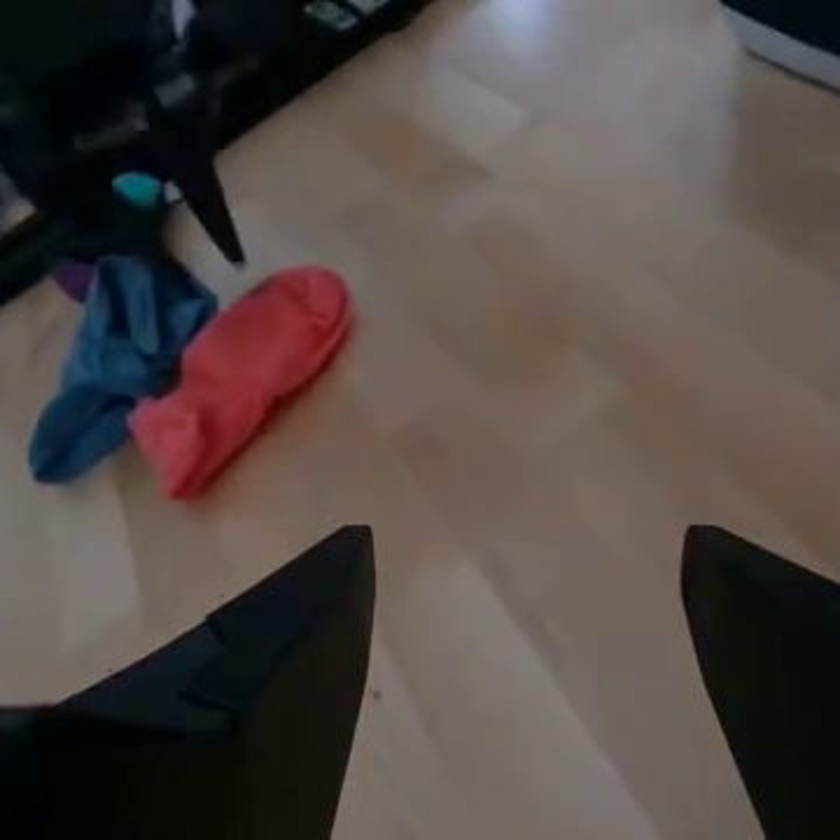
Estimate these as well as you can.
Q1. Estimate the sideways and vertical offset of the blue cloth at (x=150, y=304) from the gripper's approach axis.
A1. Go 17.7 cm left and 2.8 cm down.

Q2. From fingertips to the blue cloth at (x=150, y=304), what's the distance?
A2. 35.5 cm from the fingertips.

